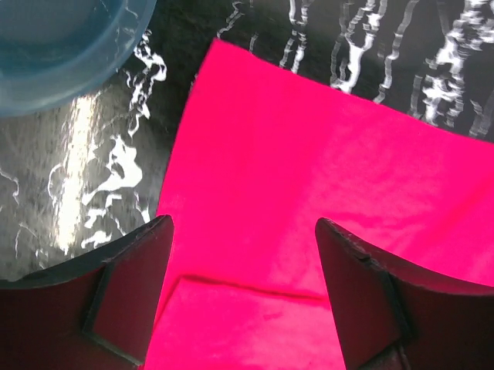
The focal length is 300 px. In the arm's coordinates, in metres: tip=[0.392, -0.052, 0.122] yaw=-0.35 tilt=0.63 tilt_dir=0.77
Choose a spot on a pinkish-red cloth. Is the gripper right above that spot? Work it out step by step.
Pinkish-red cloth: at (279, 152)
Going straight down, the gripper lands at: (205, 173)
Offset right in the image ≈ 0.063 m
Offset up in the image ≈ 0.015 m
Image right, in the arm's axes = (cos(yaw), sin(yaw)) = (cos(-0.35), sin(-0.35)) = (0.939, -0.343)
Image up, in the arm's axes = (-sin(yaw), cos(yaw)) = (0.343, 0.939)
Move = offset right * image right + offset up * image up = 0.063 * (0.939, -0.343) + 0.015 * (0.343, 0.939) = (0.064, -0.008) m
New position = tip + move = (0.392, -0.052) + (0.064, -0.008) = (0.456, -0.060) m
Length of the move = sqrt(0.064^2 + (-0.008)^2) = 0.064 m
Lined up (within 0.02 m)? 0.064 >= 0.02, so no
